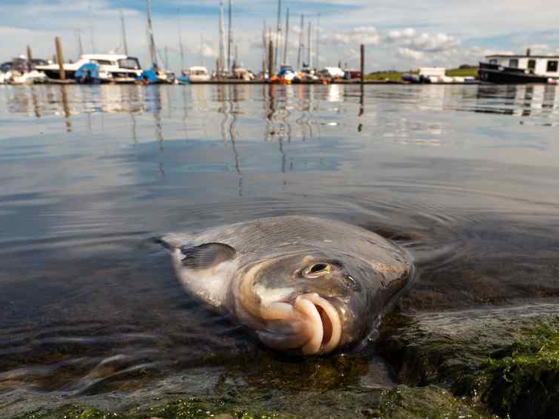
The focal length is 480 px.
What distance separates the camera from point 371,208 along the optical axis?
6.10 metres

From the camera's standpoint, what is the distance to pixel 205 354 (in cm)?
274

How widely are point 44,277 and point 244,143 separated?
7500mm

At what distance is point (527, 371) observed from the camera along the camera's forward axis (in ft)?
6.15

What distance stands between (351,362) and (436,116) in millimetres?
18478

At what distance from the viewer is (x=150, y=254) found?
4.56m

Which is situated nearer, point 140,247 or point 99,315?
point 99,315

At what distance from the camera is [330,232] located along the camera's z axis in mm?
3906

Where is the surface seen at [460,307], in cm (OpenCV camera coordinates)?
(130, 70, 336)

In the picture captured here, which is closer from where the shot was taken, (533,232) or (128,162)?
(533,232)

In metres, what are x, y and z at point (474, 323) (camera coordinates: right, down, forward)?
(1.19, 0.70, 2.84)

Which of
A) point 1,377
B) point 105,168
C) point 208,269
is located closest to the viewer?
point 1,377

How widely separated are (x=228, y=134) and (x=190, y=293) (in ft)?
31.2

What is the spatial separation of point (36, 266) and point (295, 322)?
109 inches

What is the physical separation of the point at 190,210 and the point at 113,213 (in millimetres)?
916

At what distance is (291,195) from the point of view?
6.67m

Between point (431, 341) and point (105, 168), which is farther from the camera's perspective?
point (105, 168)

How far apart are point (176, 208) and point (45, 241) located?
1628 mm

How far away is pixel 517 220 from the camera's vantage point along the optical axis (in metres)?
5.45

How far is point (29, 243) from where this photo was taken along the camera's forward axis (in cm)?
488

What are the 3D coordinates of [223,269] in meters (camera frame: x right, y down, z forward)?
(-0.41, 0.45, 3.61)

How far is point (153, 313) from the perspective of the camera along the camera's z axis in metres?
3.31

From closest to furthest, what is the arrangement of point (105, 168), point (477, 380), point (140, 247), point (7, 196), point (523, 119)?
point (477, 380) → point (140, 247) → point (7, 196) → point (105, 168) → point (523, 119)
